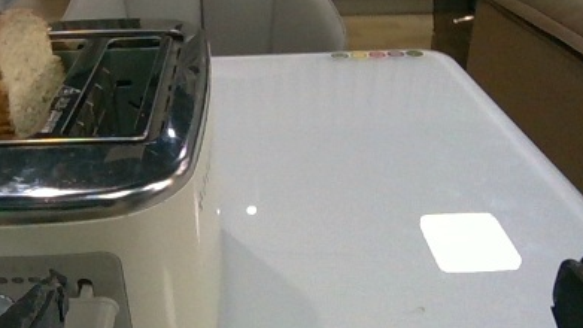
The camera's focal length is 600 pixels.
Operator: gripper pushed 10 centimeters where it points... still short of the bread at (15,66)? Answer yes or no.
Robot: Yes.
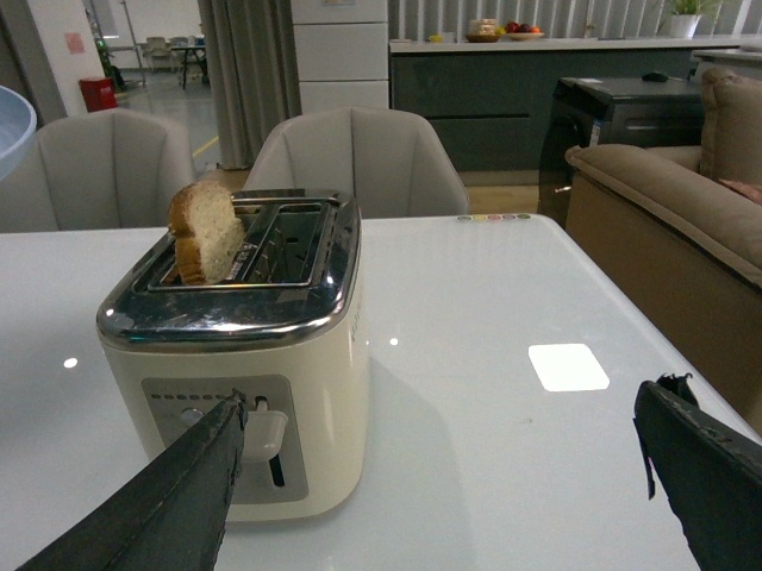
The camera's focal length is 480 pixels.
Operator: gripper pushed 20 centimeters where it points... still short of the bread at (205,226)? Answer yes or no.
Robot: Yes.
